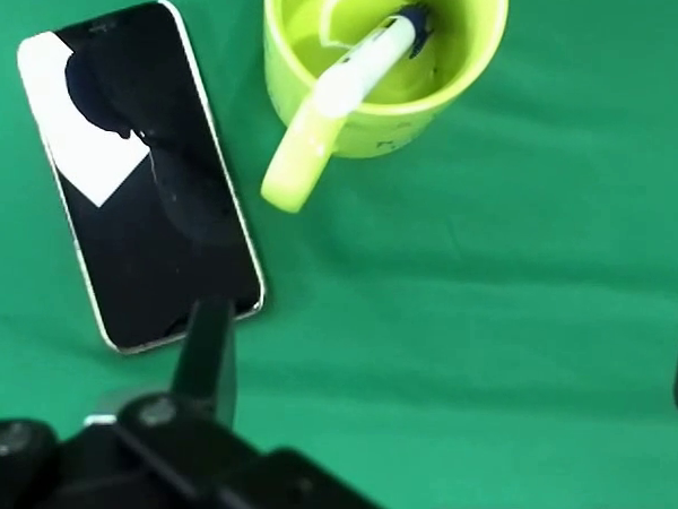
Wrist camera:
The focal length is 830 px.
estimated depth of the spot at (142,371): 36.4 cm.
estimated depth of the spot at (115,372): 36.3 cm.
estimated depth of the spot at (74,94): 36.4 cm.
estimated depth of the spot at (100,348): 36.3 cm.
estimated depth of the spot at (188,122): 36.8 cm.
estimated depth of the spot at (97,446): 11.5 cm.
